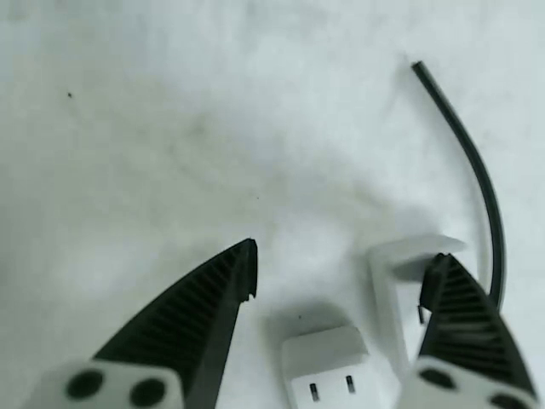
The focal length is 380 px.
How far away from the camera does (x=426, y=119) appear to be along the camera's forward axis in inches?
5.33

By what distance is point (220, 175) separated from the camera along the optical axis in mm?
136

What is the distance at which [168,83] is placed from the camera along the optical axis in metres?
0.13

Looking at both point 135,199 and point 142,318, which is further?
point 135,199

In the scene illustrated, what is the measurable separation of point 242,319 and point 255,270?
0.03 m

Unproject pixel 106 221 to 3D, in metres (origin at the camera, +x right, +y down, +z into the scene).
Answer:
(-0.062, 0.006, 0.138)

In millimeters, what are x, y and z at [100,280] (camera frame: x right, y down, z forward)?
(-66, 28, 141)

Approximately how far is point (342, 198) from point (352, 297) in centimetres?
3.8

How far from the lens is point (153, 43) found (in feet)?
0.42

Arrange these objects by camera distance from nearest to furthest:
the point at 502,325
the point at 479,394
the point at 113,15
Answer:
the point at 479,394
the point at 502,325
the point at 113,15

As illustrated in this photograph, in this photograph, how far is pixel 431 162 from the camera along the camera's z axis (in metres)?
0.14

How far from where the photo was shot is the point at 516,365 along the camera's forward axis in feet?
0.26

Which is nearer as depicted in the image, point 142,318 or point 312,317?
point 142,318

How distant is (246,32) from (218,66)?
0.57 inches

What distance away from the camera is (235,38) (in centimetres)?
13.0

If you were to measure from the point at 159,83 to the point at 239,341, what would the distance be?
98 mm

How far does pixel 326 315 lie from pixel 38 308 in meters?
0.11

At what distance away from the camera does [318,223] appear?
0.14m

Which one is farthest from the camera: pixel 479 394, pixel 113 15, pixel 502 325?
pixel 113 15

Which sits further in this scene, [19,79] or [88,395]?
[19,79]

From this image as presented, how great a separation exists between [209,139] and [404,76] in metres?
0.07

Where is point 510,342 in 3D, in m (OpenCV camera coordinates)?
(0.051, 0.030, 0.085)

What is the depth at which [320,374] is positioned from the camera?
126mm
